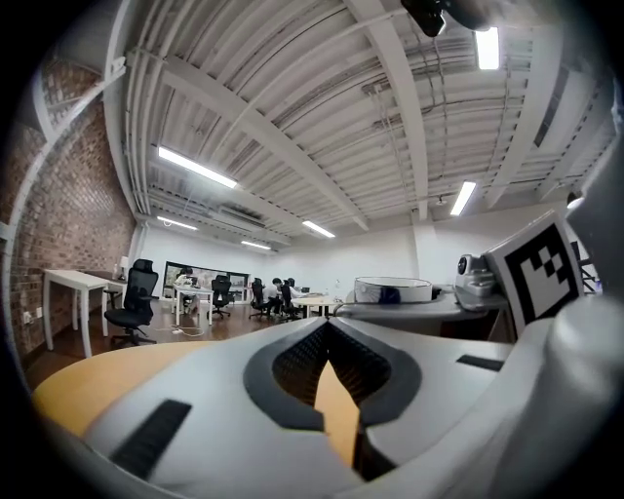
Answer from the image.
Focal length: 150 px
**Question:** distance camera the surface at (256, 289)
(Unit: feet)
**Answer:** 10.7ft

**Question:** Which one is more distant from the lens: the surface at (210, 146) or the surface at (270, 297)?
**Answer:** the surface at (270, 297)

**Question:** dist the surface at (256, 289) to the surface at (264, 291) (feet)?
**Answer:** 0.6ft

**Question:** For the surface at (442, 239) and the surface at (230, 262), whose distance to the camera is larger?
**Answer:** the surface at (230, 262)

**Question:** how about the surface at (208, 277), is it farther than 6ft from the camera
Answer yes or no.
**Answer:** yes

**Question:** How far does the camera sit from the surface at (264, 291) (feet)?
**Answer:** 11.0ft

